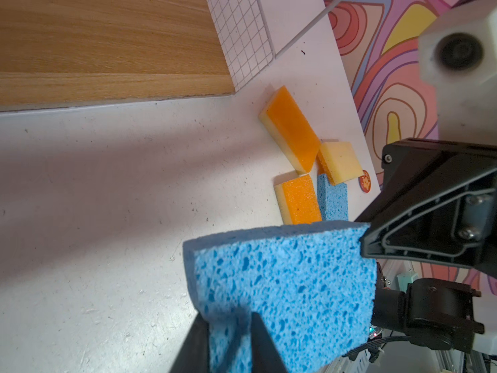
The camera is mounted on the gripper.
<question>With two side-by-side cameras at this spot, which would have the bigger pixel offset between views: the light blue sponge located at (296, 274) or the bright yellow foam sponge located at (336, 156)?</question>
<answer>the light blue sponge</answer>
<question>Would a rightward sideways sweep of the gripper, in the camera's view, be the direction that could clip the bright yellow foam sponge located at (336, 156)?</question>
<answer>yes</answer>
